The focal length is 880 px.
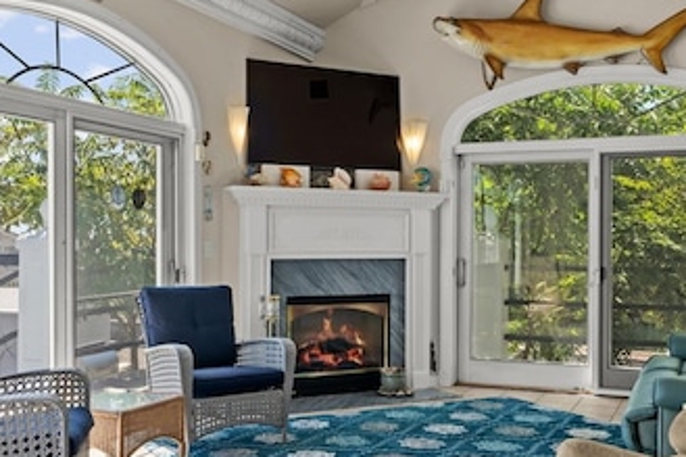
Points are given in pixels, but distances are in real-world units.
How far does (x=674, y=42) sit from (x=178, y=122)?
3.54 metres

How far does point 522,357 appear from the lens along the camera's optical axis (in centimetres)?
696

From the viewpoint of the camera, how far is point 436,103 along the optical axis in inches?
274

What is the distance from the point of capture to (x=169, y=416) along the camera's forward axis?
4.27 meters

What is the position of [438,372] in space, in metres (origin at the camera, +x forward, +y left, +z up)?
(7.00, -0.76, -1.14)

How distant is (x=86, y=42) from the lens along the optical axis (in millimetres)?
5244

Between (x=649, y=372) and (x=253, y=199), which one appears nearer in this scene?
(x=649, y=372)

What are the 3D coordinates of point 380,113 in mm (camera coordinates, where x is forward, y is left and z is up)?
(6872, -294, 892)

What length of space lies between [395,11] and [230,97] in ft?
5.44

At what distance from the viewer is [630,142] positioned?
652 centimetres

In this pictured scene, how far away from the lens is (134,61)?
18.4 ft

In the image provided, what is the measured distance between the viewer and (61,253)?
4.92 m

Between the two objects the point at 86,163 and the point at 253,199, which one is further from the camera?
the point at 253,199

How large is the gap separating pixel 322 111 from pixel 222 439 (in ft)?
8.67

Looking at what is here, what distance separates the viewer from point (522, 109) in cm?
688

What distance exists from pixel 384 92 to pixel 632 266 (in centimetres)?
230

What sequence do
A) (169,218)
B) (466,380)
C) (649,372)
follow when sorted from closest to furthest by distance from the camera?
(649,372) < (169,218) < (466,380)

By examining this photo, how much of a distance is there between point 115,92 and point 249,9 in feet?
4.19

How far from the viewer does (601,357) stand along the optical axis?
21.8ft

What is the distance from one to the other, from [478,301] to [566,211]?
100cm

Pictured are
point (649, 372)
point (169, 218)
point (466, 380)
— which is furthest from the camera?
point (466, 380)

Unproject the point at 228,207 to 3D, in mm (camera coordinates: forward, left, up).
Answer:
(6279, 810, 148)

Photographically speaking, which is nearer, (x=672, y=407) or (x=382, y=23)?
(x=672, y=407)
